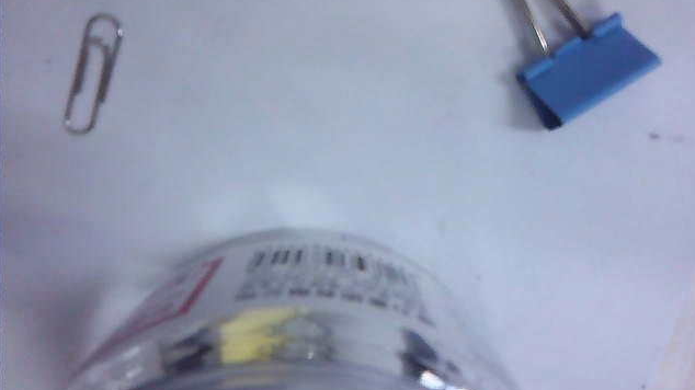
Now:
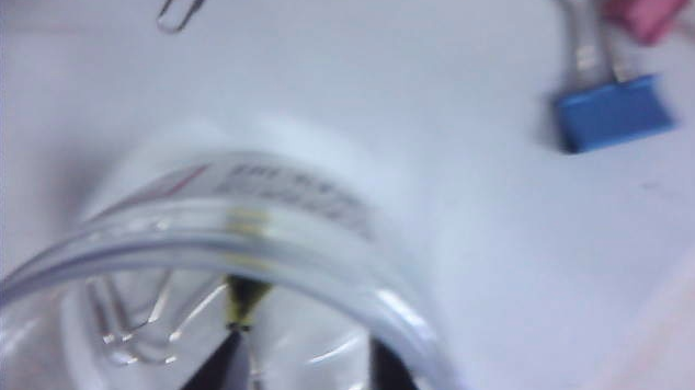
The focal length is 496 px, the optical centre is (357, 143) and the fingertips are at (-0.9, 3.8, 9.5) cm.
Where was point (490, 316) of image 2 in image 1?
[533, 334]
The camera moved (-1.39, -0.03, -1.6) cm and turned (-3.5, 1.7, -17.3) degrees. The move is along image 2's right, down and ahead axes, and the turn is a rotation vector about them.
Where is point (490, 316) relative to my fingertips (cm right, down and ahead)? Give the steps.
Same point in image 1: (533, 334)
Lens distortion: small
With the camera's turn undone = (533, 334) rotated by (3.5, -1.7, 17.3) degrees = (455, 339)
Shift in x = 455 - 490 = -35 px
Pixels from centre = 455 - 357 = 98 px
Depth = (focal length * move right - pixels from centre * move ahead) / shift = (496 * (-1.39) - 98 * (-1.6)) / (-35) = (-689.44 - (-156.8)) / (-35) = -532.64 / (-35) = 15.2 cm
Right of the camera = (x - centre x) * depth / focal length = (490 - 357) * 15.2 / 496 = 4.1 cm
Down from the camera = (y - centre y) * depth / focal length = (316 - 143) * 15.2 / 496 = 5.3 cm
From the fingertips = (right, down, depth) - fingertips = (4.1, 5.3, 15.2) - (-0.9, 3.8, 9.5) = (5.0, 1.5, 5.7) cm
Between the fingers? no
